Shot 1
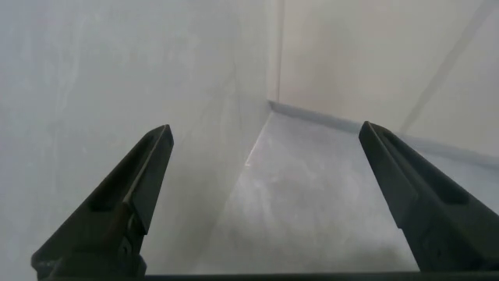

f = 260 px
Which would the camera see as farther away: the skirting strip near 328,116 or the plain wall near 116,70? the skirting strip
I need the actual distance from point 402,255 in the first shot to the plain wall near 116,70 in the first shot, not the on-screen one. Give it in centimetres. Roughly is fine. 77 cm
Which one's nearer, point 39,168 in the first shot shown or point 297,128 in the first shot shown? point 39,168 in the first shot shown
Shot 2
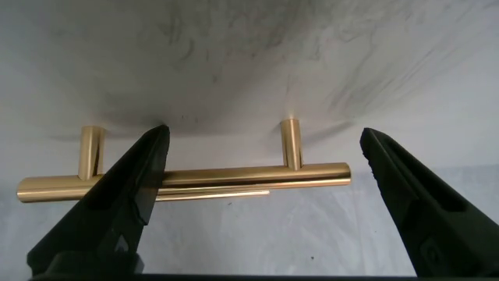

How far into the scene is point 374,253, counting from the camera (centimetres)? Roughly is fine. 47 cm
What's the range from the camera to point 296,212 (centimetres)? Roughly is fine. 47 cm
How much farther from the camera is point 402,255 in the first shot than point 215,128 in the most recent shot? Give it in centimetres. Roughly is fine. 48 cm
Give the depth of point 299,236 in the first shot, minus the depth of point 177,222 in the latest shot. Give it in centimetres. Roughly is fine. 27 cm
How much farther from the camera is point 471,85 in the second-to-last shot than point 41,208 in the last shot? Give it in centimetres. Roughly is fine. 7 cm
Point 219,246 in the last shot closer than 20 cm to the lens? no
